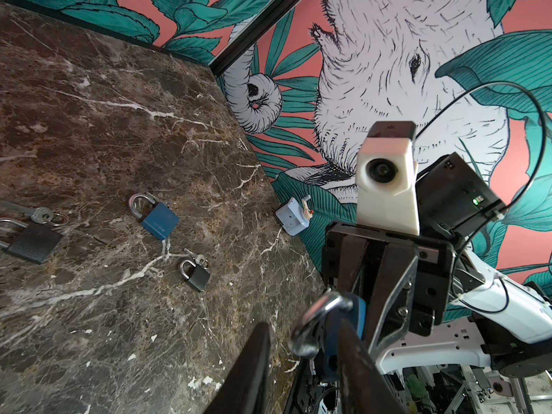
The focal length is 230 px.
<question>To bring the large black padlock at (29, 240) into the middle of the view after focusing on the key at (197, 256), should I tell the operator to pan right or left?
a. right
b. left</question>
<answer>b. left</answer>
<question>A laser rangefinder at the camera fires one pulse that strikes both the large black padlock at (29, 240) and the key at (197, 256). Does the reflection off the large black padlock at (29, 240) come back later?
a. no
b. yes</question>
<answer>a. no</answer>
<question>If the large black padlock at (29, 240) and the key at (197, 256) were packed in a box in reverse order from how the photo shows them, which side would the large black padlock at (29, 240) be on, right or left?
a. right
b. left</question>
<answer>a. right</answer>
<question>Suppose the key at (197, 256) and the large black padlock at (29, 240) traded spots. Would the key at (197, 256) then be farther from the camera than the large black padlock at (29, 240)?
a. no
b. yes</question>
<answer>a. no</answer>
